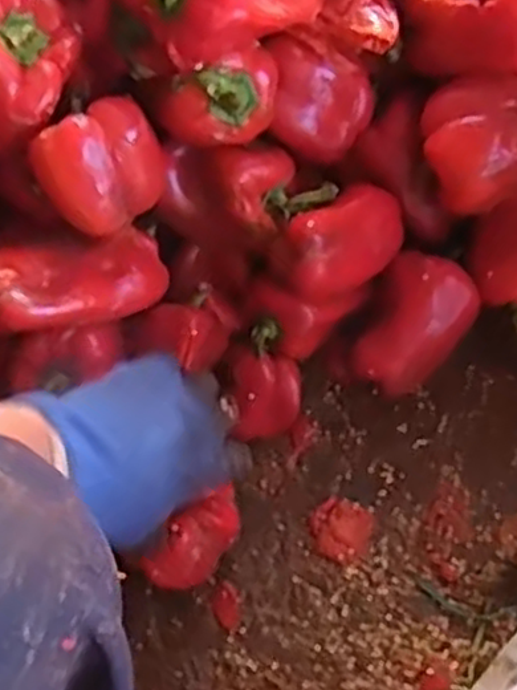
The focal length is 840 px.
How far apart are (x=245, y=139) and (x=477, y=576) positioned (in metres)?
0.36

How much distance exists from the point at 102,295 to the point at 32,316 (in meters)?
0.05

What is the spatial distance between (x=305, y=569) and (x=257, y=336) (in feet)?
0.59

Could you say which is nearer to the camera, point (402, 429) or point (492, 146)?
point (492, 146)

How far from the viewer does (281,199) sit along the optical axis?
24.54 inches

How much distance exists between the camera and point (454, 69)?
1.994ft

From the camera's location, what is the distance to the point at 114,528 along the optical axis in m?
0.47

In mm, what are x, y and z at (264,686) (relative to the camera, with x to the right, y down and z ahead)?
(4, 246, 613)

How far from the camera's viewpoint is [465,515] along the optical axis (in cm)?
64.6

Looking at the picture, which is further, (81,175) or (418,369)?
(418,369)

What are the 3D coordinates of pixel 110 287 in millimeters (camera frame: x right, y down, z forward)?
(-104, -41, 596)

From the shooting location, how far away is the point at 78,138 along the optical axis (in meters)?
0.55

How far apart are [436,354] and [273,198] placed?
0.17m

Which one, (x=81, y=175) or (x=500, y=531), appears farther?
(x=500, y=531)

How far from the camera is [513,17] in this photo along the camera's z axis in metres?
0.57

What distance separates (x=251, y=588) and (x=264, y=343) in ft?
0.60

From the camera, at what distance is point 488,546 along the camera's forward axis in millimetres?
634

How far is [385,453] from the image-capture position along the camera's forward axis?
0.67 m

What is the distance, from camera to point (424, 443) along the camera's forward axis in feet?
2.18

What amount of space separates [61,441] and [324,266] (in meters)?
0.24

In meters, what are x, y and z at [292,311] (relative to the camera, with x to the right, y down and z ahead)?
(0.025, -0.025, 0.618)
